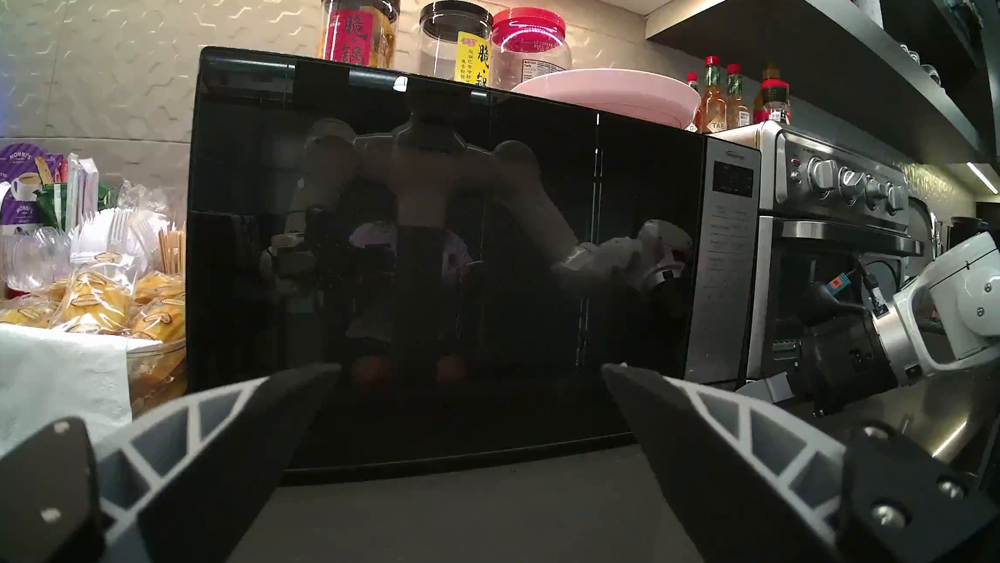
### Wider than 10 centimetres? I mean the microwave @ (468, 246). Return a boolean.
true

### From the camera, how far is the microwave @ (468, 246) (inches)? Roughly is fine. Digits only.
12

